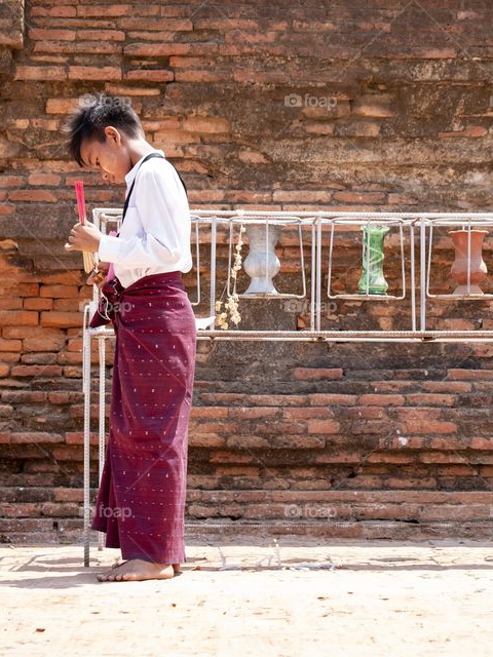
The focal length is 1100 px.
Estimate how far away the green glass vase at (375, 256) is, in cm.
498.4
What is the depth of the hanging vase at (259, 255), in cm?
487.5
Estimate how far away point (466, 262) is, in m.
4.97
